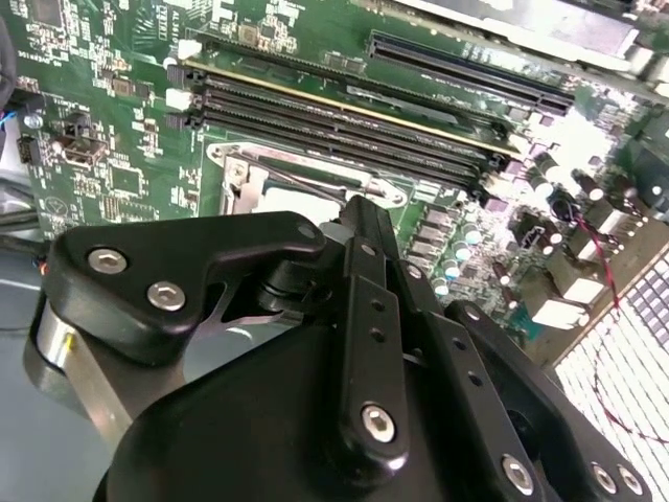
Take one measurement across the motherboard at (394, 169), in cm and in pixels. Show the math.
True span ~ 30.7 cm
Opposite edges: (29, 169), (629, 169)
Span in pixels = 629 - 29 = 600 px
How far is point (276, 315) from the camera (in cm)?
11.1
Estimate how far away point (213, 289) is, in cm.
9.8
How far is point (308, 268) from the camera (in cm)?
11.1
